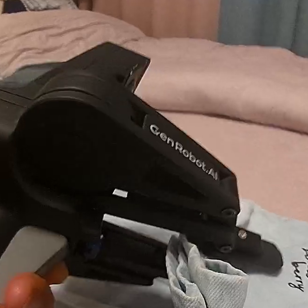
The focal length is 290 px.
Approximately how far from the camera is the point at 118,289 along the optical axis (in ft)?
0.591

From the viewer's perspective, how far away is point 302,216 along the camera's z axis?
0.882ft

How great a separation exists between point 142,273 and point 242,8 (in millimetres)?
1204

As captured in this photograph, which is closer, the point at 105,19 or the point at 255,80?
the point at 255,80

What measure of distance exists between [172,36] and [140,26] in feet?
0.560

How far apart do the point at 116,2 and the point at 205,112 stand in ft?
3.454

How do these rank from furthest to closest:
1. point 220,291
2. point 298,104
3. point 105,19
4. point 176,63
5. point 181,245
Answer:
1. point 105,19
2. point 176,63
3. point 298,104
4. point 181,245
5. point 220,291

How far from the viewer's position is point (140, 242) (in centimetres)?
13.9

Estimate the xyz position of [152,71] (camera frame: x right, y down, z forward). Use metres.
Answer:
(-0.009, -0.186, 0.632)

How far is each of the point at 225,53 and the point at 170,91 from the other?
0.470m

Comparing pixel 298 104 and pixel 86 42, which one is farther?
pixel 86 42

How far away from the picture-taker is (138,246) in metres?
0.137

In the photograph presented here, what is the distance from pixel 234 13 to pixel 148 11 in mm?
394

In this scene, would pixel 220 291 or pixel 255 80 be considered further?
pixel 255 80

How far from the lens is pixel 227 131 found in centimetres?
48.8

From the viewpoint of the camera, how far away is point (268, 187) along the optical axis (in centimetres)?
32.4

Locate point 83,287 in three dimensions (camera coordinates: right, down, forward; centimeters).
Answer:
(-5.3, 9.0, 18.4)

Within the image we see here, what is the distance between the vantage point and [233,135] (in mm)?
469

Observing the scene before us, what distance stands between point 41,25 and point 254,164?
0.878 metres

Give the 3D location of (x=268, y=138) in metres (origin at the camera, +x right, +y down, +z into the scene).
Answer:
(0.188, -0.031, 0.454)

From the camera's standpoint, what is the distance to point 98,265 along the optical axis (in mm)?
131

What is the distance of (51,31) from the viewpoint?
89.9 centimetres

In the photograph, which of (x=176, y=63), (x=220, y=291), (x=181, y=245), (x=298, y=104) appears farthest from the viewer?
(x=176, y=63)
